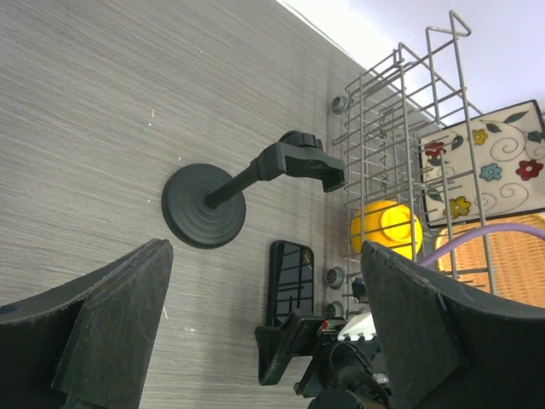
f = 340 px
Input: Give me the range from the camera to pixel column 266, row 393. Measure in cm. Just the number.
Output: 41.2
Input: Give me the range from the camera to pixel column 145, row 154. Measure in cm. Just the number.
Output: 40.8
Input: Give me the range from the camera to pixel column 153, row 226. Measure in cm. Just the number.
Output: 39.0
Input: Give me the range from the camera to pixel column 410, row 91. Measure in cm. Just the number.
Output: 89.1
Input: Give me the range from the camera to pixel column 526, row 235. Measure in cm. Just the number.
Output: 59.0
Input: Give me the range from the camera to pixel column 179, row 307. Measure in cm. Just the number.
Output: 38.0
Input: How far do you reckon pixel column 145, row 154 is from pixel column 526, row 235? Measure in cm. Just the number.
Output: 64.7
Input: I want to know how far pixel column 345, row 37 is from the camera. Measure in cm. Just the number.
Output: 76.3
